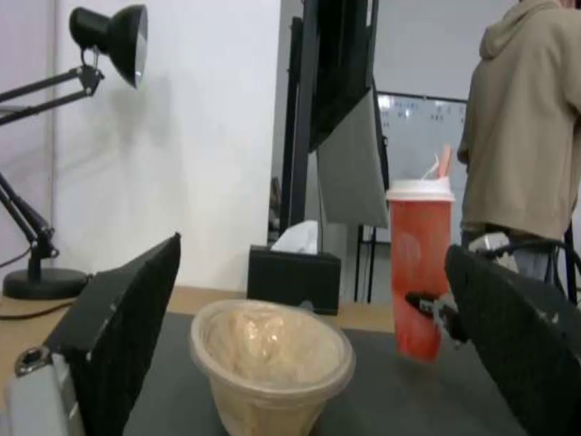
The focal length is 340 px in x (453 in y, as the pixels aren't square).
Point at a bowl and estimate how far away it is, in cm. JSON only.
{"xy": [272, 361], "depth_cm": 39.3}
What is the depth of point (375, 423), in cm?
35.8
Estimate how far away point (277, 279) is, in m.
0.717
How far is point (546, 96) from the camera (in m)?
1.115
